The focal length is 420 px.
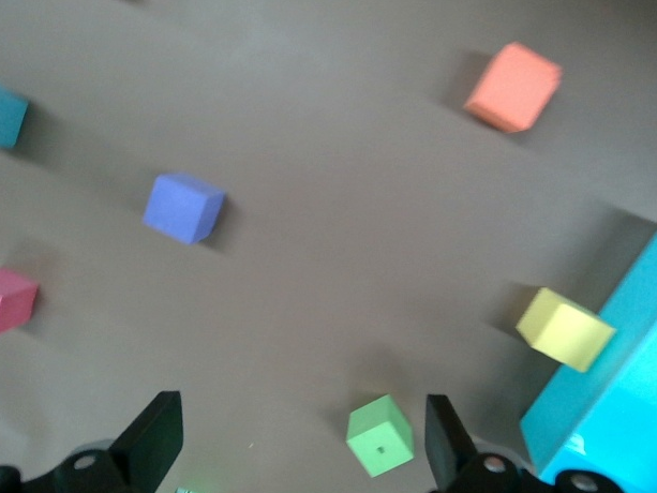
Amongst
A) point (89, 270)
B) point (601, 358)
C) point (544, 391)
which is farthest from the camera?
point (89, 270)

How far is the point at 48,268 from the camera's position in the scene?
0.579 m

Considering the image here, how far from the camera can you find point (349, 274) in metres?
0.523

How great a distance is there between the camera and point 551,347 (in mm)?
448

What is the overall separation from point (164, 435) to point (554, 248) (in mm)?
478

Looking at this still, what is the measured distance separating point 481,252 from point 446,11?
0.273m

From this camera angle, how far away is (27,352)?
24.08 inches

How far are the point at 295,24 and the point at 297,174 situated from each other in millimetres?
168

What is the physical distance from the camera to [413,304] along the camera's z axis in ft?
1.707

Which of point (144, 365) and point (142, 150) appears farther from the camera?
point (144, 365)

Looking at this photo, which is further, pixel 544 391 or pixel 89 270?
pixel 89 270

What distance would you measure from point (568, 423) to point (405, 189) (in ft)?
1.027

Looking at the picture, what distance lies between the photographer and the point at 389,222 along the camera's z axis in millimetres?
504

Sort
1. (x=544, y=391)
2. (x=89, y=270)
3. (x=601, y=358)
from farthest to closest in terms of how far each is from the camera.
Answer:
(x=89, y=270)
(x=544, y=391)
(x=601, y=358)

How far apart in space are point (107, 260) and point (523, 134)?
1.802ft

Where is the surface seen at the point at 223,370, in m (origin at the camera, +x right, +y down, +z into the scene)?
(-0.145, 0.172, 0.574)

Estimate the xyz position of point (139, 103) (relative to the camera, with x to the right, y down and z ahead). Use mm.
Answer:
(-233, -177, 516)

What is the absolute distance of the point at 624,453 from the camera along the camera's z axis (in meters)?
0.520

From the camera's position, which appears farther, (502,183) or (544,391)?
(544,391)

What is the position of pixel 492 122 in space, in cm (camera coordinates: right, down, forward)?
(18.3, -13.8, 45.8)

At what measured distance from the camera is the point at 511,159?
1.544 ft

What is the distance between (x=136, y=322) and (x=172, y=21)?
0.389m

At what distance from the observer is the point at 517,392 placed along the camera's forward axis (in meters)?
0.525
